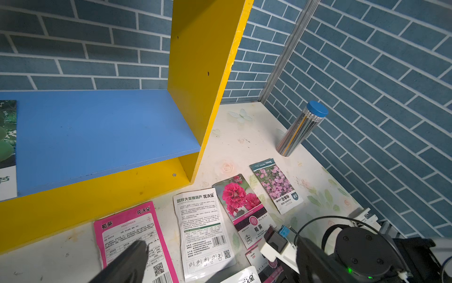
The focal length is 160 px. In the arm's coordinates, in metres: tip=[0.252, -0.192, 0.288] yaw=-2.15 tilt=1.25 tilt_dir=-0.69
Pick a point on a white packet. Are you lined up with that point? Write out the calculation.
White packet: pixel (206, 249)
Spot straight below the gripper: below the picture
Gap right in the picture ≈ 0.059 m
Gap up in the picture ≈ 0.066 m
Picture right, in the arm's axes = (cos(yaw), sin(yaw)) = (cos(-2.15), sin(-2.15)) = (-0.547, -0.837)
Picture up, in the arm's axes = (-sin(yaw), cos(yaw)) = (0.837, -0.547)
Move = gap right × picture right + gap up × picture up = 0.059 × (-0.547, -0.837) + 0.066 × (0.837, -0.547) = (0.023, -0.085) m
New position = tip + move = (0.252, -0.192) + (0.023, -0.085) = (0.275, -0.277) m
Length of the move = √(0.023² + (-0.085)²) = 0.088 m
Lined up (within 0.02 m)? 0.088 ≥ 0.02, so no
